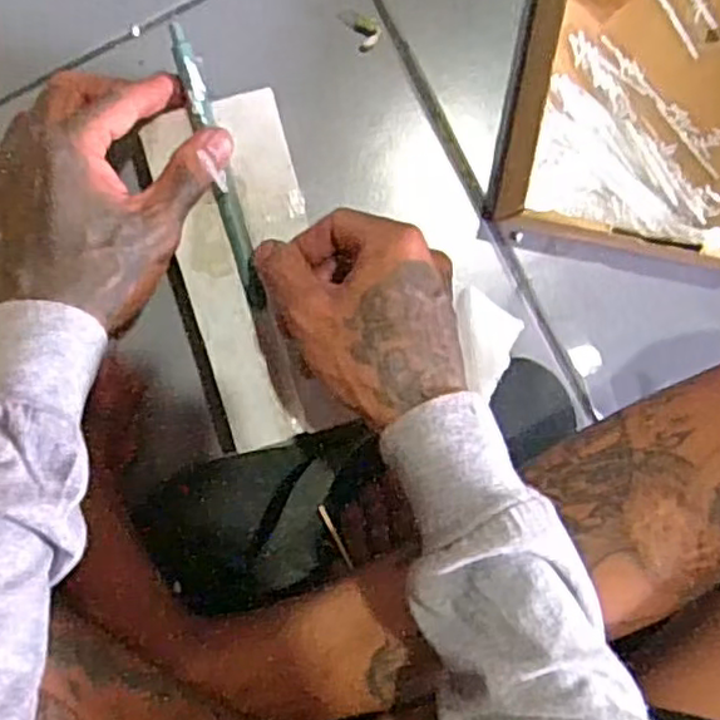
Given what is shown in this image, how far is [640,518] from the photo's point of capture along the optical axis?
0.352 meters

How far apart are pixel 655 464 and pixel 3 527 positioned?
27.3 cm

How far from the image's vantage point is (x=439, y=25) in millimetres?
454

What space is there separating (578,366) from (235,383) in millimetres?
200

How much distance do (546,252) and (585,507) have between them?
0.169m

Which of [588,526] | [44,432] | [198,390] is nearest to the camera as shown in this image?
[44,432]

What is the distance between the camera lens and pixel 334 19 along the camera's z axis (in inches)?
17.67

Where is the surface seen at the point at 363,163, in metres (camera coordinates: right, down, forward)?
(0.002, -0.117, 0.472)

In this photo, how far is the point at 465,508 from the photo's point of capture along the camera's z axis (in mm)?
306

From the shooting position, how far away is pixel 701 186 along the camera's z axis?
18.41 inches

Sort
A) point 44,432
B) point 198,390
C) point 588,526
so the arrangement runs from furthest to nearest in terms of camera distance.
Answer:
point 198,390 > point 588,526 > point 44,432

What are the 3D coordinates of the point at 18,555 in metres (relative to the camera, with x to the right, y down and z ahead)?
(-0.125, 0.071, 0.288)

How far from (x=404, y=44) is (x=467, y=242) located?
118 millimetres

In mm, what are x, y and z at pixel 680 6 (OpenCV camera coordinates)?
(186, -205, 461)

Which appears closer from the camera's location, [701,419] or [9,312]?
[9,312]

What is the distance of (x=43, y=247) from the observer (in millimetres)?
339

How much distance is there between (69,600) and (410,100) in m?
0.320

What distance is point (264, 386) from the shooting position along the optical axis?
0.419 meters

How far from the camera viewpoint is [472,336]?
45.4cm

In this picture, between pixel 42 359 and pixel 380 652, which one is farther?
pixel 380 652

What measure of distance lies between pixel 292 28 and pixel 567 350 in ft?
0.799

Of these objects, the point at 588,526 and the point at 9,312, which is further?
the point at 588,526

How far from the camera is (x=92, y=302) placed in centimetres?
33.9
